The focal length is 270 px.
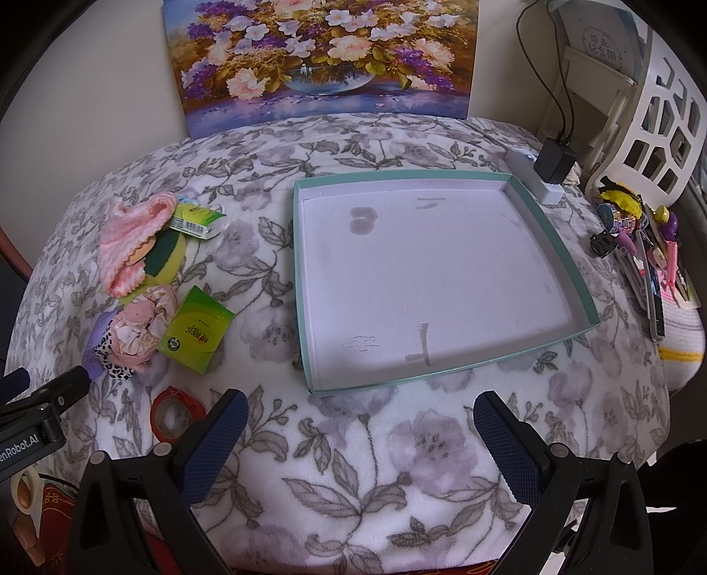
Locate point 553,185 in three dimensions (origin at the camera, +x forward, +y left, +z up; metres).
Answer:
(0.300, -0.296, 0.190)

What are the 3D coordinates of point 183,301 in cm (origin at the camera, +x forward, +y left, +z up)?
(19.0, 14.4, 0.8)

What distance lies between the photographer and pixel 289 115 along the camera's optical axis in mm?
421

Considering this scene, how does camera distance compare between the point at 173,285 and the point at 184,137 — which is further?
the point at 184,137

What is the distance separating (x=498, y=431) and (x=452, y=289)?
180mm

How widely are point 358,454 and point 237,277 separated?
7.89 inches

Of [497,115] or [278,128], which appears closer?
[278,128]

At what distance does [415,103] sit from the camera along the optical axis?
0.41m

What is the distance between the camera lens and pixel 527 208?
0.940 ft

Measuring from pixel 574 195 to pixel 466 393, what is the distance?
16.92 inches

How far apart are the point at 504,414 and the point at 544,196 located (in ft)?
1.25

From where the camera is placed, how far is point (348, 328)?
228 mm

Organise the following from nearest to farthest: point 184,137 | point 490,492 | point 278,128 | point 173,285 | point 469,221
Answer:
point 490,492 < point 173,285 < point 469,221 < point 278,128 < point 184,137

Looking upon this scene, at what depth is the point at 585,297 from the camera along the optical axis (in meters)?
0.22

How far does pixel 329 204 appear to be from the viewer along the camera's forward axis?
296mm

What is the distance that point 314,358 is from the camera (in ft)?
0.71

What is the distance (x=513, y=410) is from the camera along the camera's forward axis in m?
0.19
